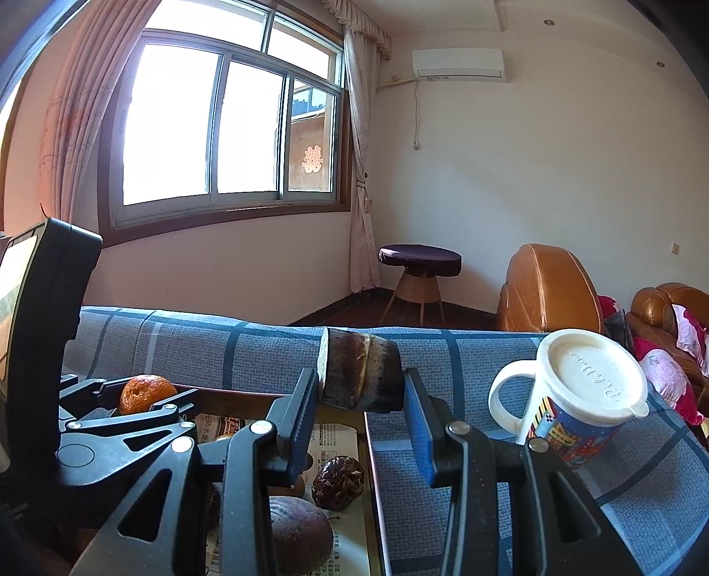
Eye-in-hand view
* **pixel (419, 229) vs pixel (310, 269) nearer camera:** pixel (310, 269)
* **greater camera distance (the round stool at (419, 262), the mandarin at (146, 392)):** the round stool
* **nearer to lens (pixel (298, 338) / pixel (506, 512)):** pixel (506, 512)
